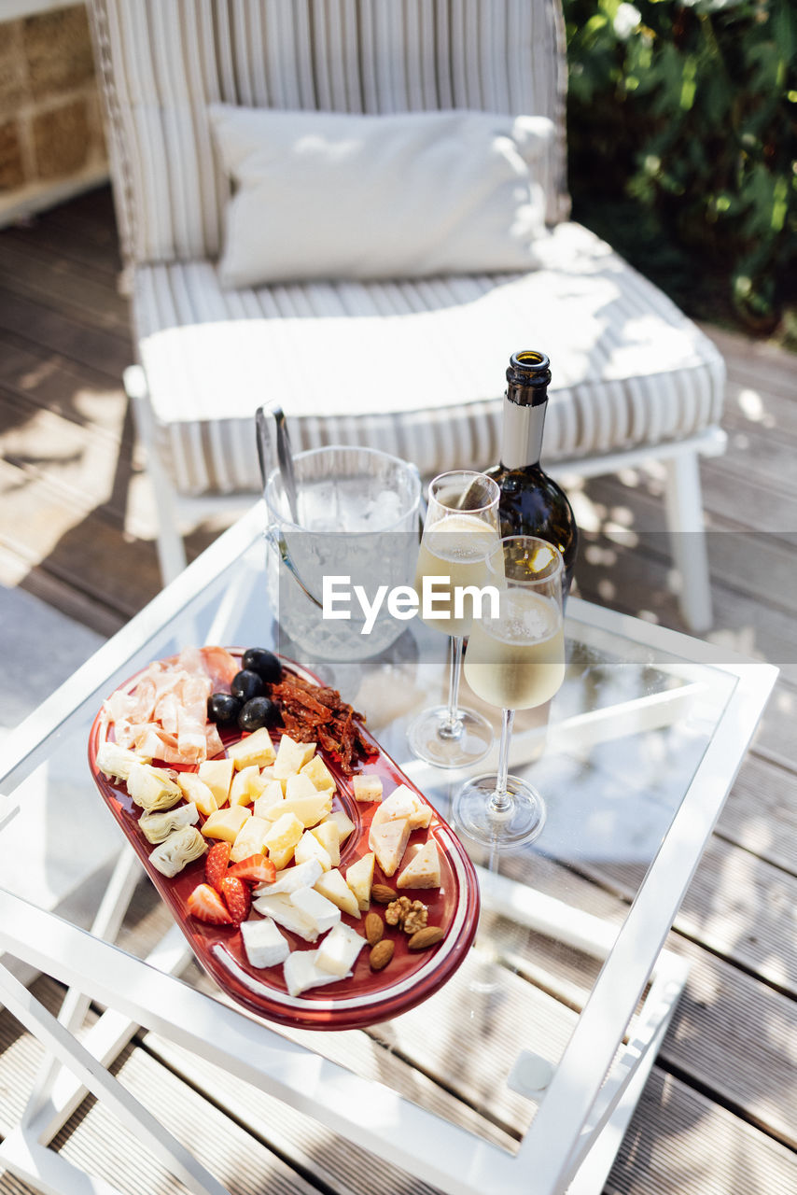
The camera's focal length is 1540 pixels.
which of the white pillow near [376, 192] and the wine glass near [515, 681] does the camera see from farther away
The white pillow.
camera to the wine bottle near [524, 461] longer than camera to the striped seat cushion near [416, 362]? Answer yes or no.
No.
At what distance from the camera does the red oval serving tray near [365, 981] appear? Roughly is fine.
1.0 metres.
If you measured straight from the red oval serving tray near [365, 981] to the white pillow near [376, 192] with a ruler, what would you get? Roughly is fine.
1.0 metres.
